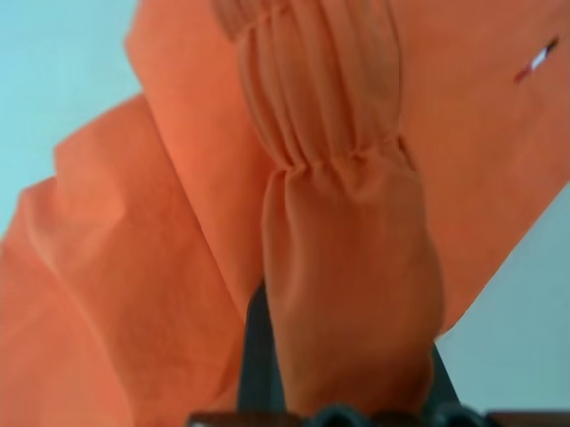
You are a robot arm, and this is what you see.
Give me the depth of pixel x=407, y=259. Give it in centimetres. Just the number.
6.4
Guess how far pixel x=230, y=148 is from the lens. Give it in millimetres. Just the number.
95
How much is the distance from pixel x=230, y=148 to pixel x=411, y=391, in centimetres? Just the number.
7.0
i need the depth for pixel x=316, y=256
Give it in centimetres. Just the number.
7.2
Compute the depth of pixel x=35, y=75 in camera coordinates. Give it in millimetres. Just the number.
223
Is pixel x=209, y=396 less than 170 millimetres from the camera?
yes
